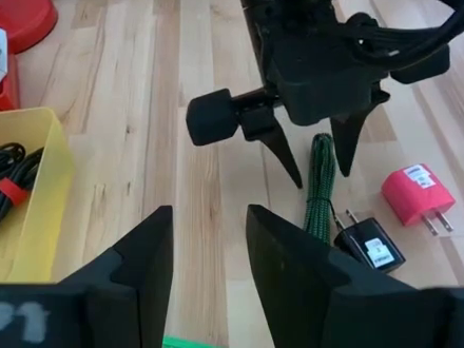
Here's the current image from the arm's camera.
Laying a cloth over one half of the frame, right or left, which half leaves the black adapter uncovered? left
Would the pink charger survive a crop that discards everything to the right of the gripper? no
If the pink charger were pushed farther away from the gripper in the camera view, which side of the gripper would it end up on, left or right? right
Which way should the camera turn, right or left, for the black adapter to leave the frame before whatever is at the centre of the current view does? left
